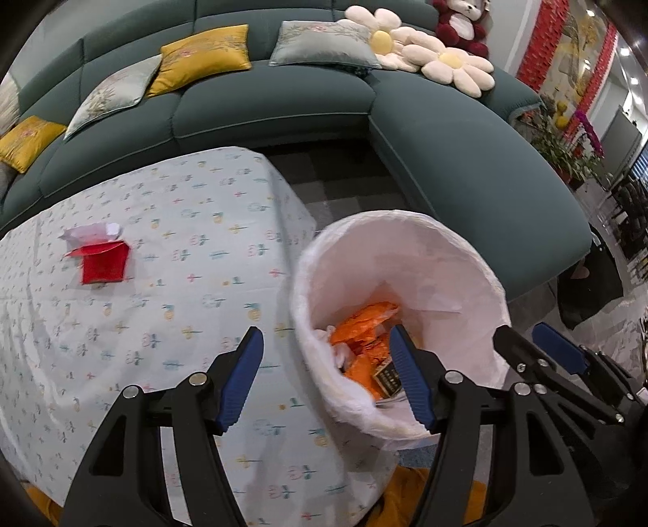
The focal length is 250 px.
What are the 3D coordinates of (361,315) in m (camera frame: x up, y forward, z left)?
(-0.083, 0.386, -0.057)

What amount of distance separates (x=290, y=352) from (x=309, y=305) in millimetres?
50

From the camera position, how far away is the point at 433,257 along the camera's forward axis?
32.6 centimetres

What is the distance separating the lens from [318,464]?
0.551ft

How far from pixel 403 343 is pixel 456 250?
0.790 feet

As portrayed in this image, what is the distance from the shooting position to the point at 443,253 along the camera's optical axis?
310 millimetres

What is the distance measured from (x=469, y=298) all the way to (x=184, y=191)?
0.438m

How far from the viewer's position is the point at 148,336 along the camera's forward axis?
21.0 cm

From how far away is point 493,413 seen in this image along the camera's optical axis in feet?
0.193

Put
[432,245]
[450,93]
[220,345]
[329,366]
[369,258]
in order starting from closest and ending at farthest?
[329,366]
[220,345]
[432,245]
[369,258]
[450,93]

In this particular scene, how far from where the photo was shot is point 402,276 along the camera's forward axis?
0.381 metres

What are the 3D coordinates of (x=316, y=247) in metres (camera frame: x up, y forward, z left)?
(0.015, 0.241, 0.008)

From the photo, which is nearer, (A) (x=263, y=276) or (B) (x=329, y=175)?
(A) (x=263, y=276)

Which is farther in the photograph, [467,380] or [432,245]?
[432,245]

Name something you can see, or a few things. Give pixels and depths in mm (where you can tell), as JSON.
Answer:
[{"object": "white bag", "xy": [425, 251], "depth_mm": 327}, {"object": "orange plastic bag", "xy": [361, 324], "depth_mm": 368}, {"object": "white cloth", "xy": [338, 353]}, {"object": "curved teal sofa", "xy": [284, 110], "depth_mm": 693}, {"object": "pale floral cloth", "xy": [162, 284], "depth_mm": 243}]

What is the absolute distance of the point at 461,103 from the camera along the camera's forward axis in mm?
736

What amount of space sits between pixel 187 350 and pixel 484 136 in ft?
2.977

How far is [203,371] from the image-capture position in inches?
7.98
